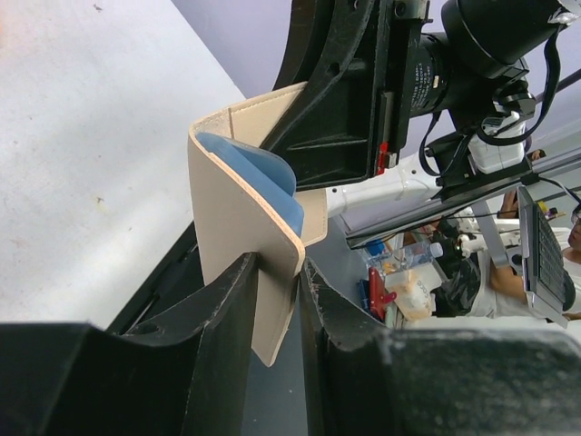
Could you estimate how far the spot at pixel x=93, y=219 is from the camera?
41.9 centimeters.
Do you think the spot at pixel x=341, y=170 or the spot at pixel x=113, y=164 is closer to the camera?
The spot at pixel x=341, y=170.
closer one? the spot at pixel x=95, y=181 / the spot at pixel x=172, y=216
The spot at pixel x=95, y=181.
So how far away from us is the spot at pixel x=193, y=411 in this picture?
6.4 centimeters.
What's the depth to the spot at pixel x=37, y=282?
35.5 centimeters.
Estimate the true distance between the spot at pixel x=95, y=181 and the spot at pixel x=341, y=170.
35.1 centimeters.
